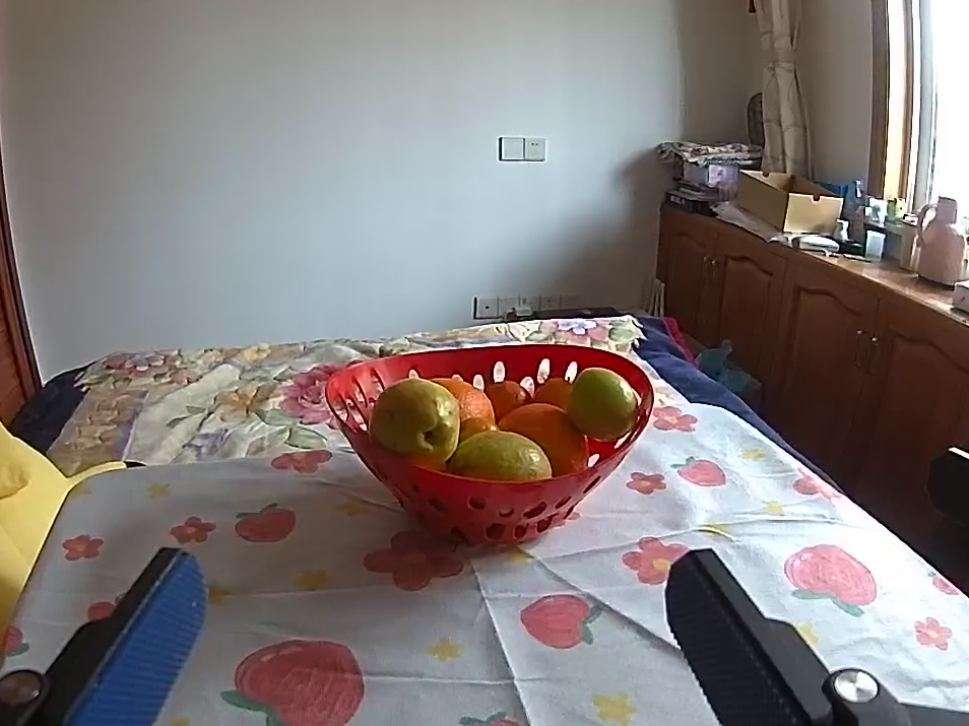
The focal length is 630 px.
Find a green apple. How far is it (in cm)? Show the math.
Location: (602, 402)
Edges: (569, 392), (635, 416)
Size in pixels = sqrt((635 - 569)**2 + (416 - 392)**2) = 70 px
Actual size ~ 5.2 cm
Depth = focal length * actual size / size in pixels = 630 * 5.2 / 70 = 46.8 cm
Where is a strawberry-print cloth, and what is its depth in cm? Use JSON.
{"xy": [404, 686], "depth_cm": 32.7}
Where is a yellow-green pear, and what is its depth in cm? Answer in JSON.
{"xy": [414, 417], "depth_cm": 37.4}
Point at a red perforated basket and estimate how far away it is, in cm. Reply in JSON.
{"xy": [496, 514], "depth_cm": 39.4}
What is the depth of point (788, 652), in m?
0.078
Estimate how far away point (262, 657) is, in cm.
34.2
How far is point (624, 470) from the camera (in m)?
0.539
